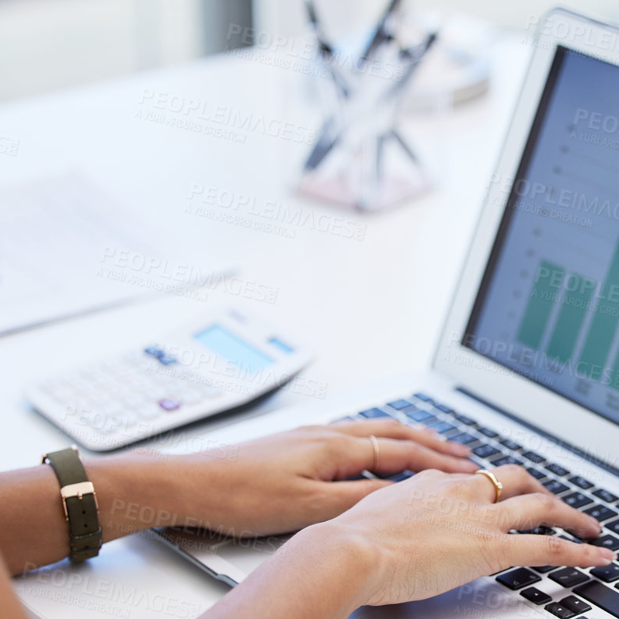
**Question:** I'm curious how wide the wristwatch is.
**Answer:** around 0.6 inches

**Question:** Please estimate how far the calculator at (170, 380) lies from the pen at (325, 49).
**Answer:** around 12.1 inches

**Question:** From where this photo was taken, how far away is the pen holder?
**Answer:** around 50.5 inches

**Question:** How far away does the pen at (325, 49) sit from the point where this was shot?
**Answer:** around 48.8 inches

